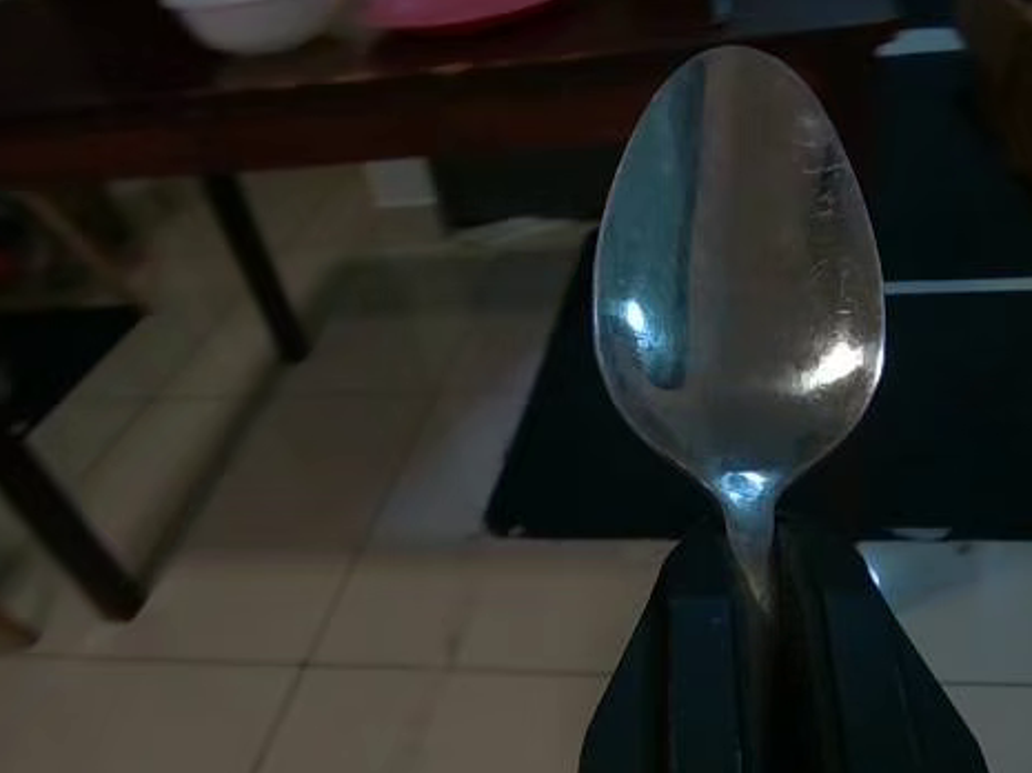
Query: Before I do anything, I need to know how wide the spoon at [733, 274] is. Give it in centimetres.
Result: Approximately 3.7 cm
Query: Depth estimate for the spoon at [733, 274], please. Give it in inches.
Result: Approximately 4.5 in
